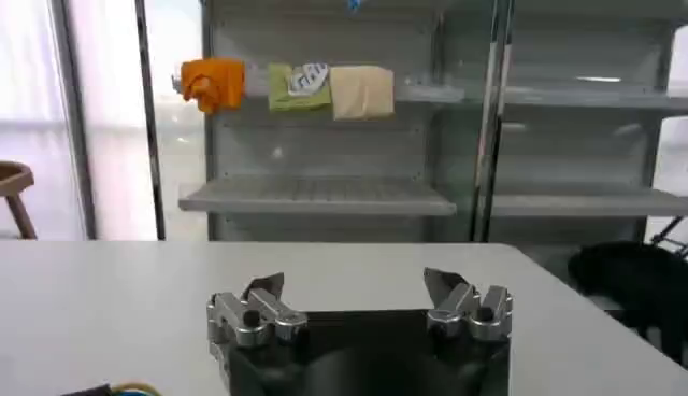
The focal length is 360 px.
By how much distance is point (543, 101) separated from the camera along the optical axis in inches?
43.43

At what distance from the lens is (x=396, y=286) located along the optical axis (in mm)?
476

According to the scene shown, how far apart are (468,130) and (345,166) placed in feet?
1.82

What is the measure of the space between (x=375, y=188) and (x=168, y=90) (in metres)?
0.97

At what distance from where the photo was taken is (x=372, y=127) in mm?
1473

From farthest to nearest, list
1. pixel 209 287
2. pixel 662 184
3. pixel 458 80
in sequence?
pixel 662 184, pixel 458 80, pixel 209 287

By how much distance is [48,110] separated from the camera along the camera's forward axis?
1.65 metres

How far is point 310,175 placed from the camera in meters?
1.52

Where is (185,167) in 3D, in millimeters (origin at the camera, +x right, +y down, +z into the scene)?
(-698, -161, 1519)

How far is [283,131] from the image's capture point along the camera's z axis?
4.811ft

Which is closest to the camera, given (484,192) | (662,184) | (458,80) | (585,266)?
(484,192)

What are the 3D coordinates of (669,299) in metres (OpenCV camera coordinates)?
(0.994, 0.292, 1.092)

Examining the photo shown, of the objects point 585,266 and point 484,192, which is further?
point 585,266

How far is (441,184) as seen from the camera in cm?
138.6

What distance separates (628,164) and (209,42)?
1.85 meters

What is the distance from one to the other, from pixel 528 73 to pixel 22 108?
2.28 meters

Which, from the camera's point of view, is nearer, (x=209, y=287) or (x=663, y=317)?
(x=209, y=287)

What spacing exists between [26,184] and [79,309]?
4.706 feet

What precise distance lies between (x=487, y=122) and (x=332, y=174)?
69.5cm

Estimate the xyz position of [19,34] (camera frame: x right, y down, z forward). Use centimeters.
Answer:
(-146.2, -75.5, 157.6)

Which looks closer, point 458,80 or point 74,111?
point 458,80

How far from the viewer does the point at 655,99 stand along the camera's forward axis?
119.6cm

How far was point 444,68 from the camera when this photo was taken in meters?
1.37
